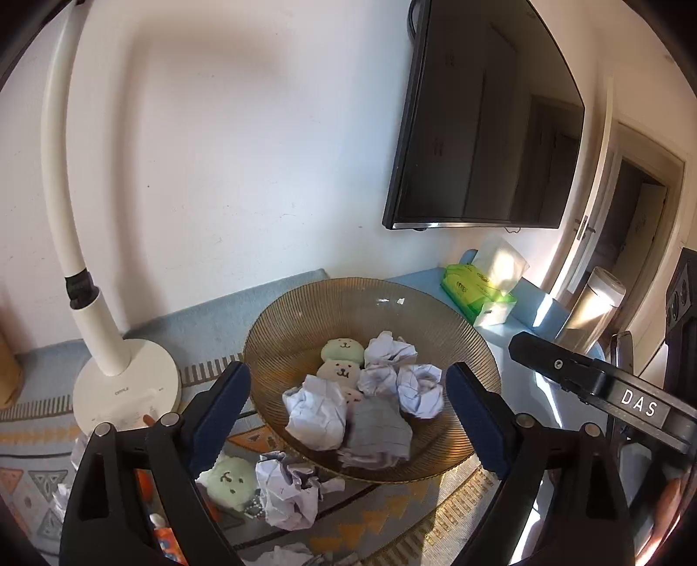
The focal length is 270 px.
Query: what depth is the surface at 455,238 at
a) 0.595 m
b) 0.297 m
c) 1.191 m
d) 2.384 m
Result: a)
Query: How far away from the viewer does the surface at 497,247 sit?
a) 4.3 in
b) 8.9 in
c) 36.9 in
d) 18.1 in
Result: d)
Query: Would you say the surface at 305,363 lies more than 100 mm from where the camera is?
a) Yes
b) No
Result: a)
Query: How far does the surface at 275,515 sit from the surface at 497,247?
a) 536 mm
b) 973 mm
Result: a)
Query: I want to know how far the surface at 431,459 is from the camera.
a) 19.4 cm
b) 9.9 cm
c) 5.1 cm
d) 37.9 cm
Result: a)
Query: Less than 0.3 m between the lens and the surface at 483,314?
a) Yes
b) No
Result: b)
